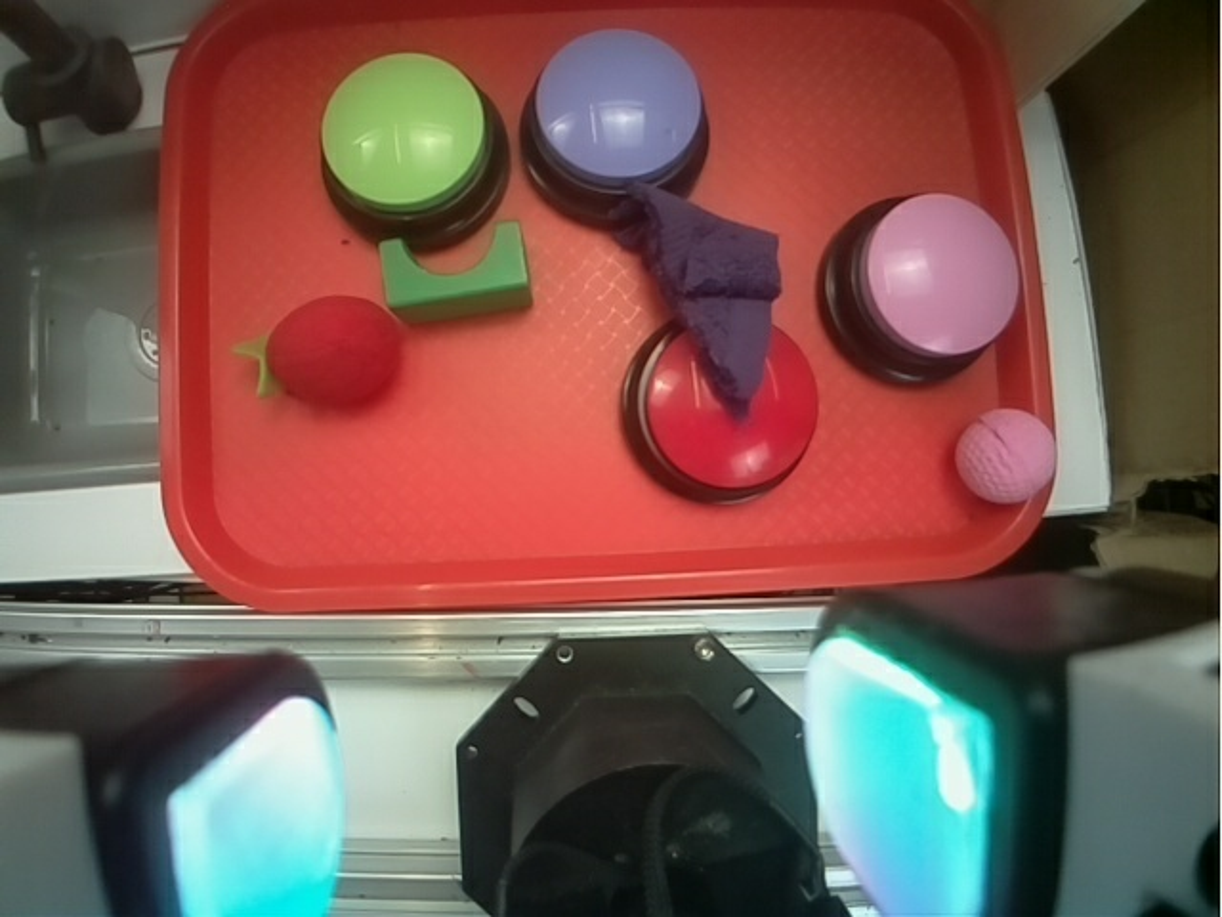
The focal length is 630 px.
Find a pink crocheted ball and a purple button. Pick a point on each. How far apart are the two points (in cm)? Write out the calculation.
Pink crocheted ball: at (1005, 455), depth ≈ 26.7 cm
Purple button: at (615, 106), depth ≈ 25.8 cm
Gap across the image ≈ 22.5 cm
Depth gap = 26.7 − 25.8 = 0.9 cm
Straight-line distance = √(gap across the image² + depth gap²) = √(22.5² + 0.9²) = 22.5 cm
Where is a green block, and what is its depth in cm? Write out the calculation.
Location: (461, 283)
Edge pixels: (385, 285), (526, 263)
Size in pixels = √((526 − 385)² + (285 − 263)²) = 143 px
True size ≈ 5.9 cm
Distance from the camera = focal length × true size ÷ size in pixels = 630 × 5.9 ÷ 143 = 26.0 cm
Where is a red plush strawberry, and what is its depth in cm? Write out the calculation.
Location: (337, 350)
Edge pixels: (237, 351), (400, 351)
Size in pixels = 400 − 237 = 163 px
True size ≈ 7.0 cm
Distance from the camera = focal length × true size ÷ size in pixels = 630 × 7.0 ÷ 163 = 27.1 cm
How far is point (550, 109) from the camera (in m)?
0.257
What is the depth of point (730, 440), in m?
0.256
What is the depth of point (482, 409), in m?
0.284
